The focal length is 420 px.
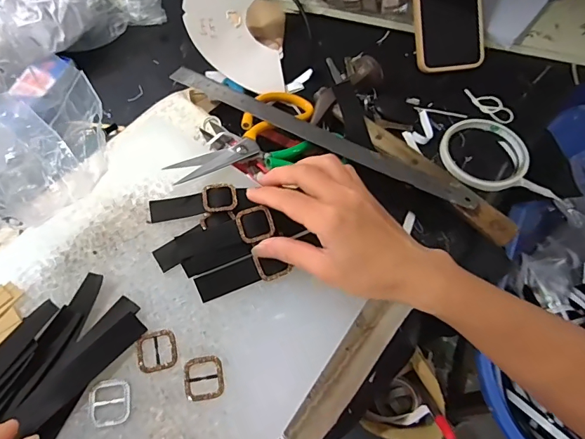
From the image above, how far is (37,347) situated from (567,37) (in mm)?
659

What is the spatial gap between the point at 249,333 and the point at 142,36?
1.286 feet

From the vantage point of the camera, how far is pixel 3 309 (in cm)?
30.1

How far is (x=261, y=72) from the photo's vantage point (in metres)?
0.459

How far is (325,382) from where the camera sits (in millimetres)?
328

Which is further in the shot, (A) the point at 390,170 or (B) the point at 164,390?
(A) the point at 390,170

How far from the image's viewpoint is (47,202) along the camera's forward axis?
0.993 ft

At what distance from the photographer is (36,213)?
1.006 ft

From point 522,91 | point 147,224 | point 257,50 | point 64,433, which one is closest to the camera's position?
point 64,433

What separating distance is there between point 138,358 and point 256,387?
89 mm

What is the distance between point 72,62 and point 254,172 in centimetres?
24.4

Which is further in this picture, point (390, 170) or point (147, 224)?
point (390, 170)

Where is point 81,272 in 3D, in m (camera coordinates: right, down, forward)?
(-0.169, 0.042, 0.323)

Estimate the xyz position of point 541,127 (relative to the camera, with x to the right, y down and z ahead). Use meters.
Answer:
(0.305, -0.114, 0.539)

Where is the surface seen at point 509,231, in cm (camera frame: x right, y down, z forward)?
(20.1, 1.1, 41.0)

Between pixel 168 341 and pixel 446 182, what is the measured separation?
0.294m

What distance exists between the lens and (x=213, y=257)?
1.104 ft

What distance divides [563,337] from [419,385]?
155mm

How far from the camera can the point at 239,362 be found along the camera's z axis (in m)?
0.309

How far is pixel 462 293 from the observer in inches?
11.56

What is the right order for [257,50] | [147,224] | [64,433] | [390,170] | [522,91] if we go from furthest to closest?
[522,91]
[257,50]
[390,170]
[147,224]
[64,433]

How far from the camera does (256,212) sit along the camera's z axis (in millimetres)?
338
